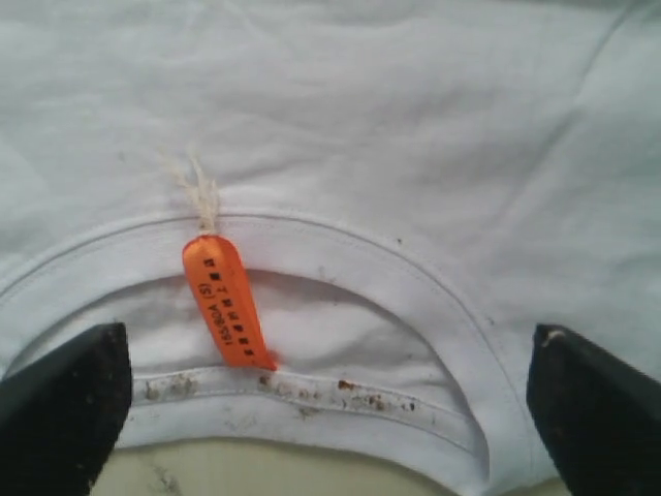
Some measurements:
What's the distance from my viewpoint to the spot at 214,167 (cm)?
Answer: 16.1cm
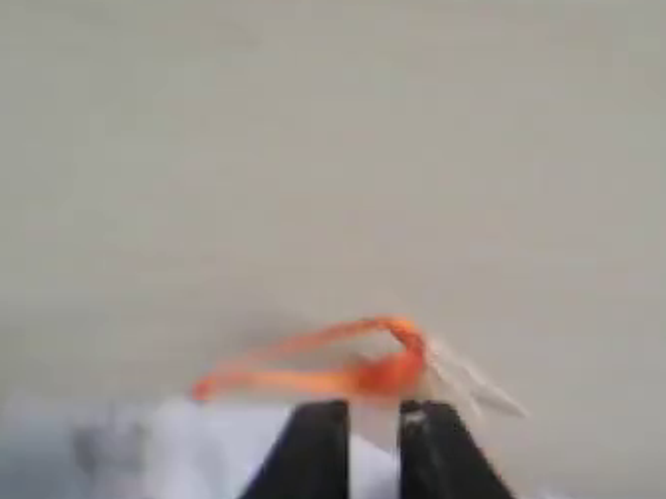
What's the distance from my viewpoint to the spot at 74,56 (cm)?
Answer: 21.6cm
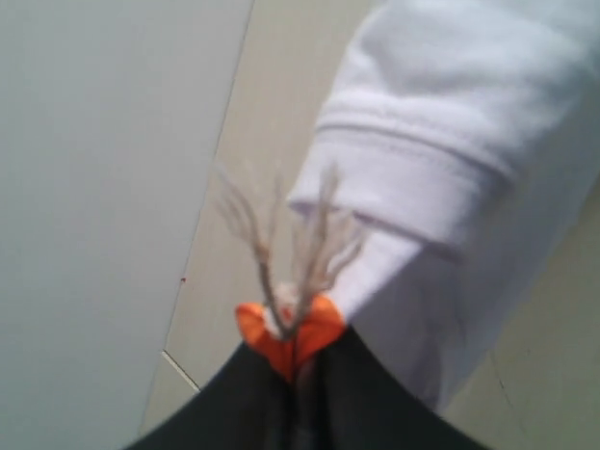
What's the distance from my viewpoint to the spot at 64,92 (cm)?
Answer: 43.6cm
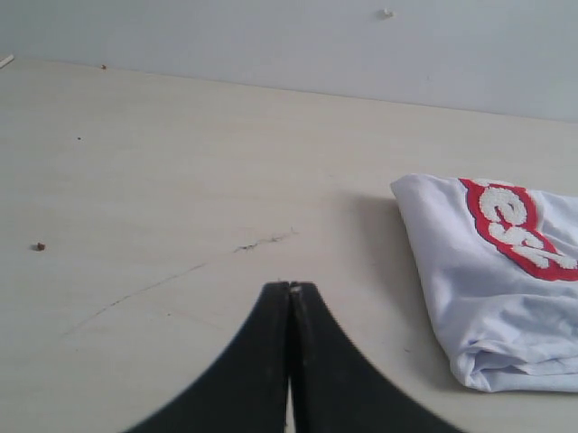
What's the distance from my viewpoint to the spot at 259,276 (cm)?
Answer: 35.2cm
